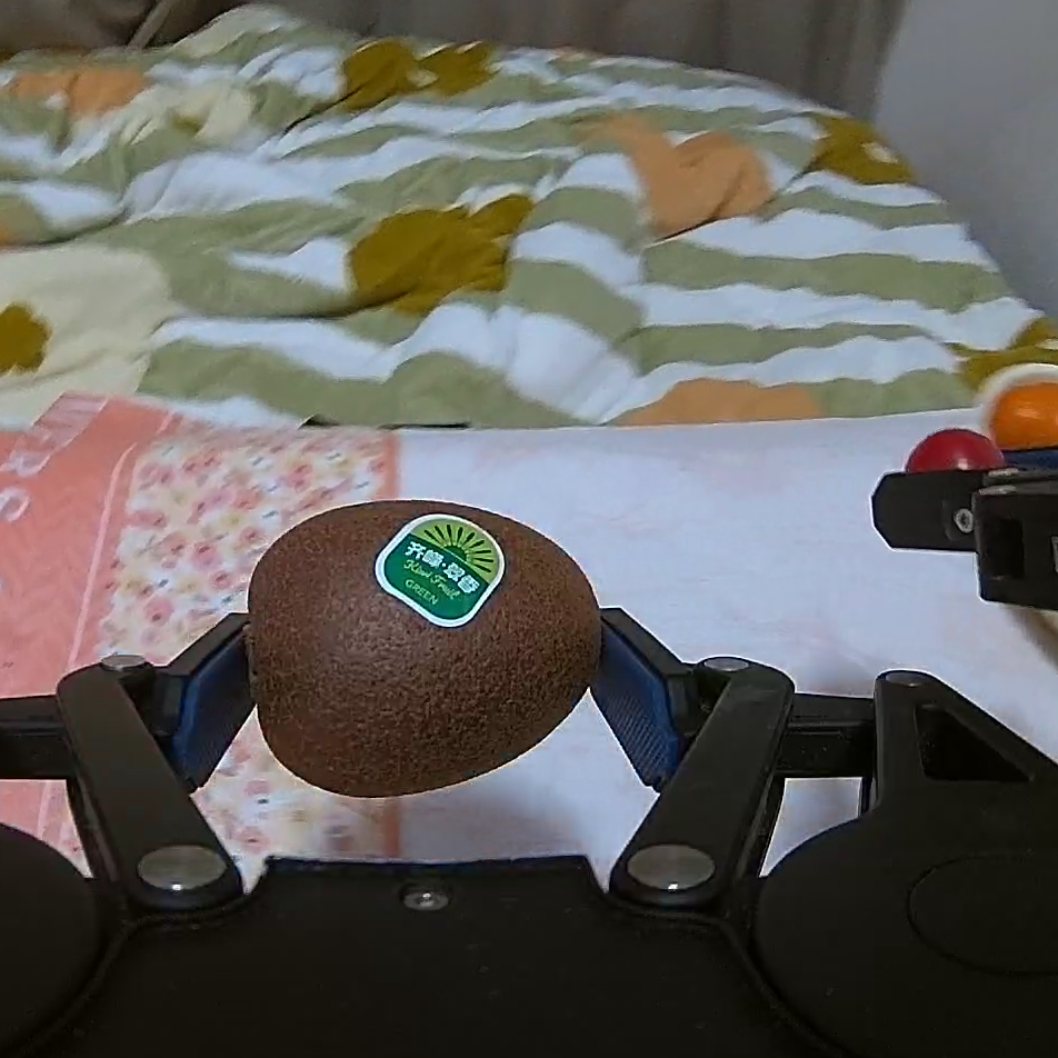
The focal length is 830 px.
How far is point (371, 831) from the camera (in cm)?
23.4
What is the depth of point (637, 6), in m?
1.26
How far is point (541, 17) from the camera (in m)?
1.27
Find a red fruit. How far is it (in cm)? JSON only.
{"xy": [950, 446], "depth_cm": 17.6}
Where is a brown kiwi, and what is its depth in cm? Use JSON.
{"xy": [376, 697], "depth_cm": 12.0}
